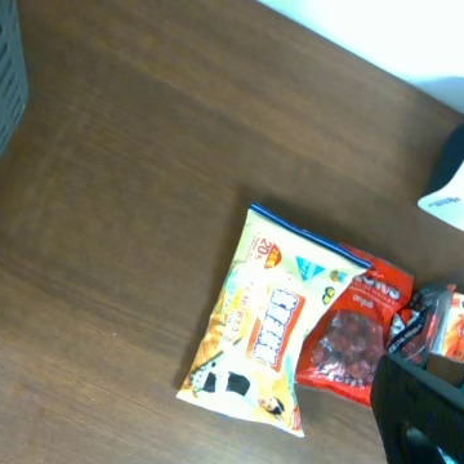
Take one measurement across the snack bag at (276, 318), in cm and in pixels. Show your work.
Physical size ≈ 20.5 cm
Opposite edges: (238, 418), (310, 233)
Size in pixels = √((310 - 238)² + (418 - 233)²) = 199 px
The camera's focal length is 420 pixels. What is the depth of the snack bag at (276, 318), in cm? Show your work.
Depth = focal length × physical size / size in pixels = 420 × 20.5 / 199 = 43.3 cm
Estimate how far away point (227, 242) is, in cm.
47.4
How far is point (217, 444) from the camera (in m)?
0.452
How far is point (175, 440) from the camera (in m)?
0.447
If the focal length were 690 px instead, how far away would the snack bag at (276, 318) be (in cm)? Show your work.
Depth = focal length × physical size / size in pixels = 690 × 20.5 / 199 = 71.1 cm
